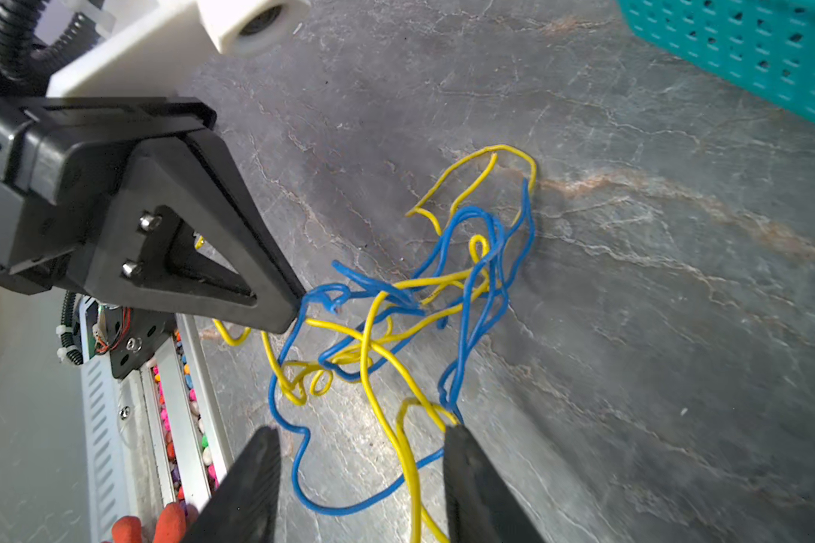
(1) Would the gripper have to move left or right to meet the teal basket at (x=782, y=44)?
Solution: right
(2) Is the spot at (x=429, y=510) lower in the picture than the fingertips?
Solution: yes
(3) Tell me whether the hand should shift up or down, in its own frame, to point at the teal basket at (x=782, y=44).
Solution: up
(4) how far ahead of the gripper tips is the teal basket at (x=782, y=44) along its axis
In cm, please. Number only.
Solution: 9.7
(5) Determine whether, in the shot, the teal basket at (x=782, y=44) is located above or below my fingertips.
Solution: above
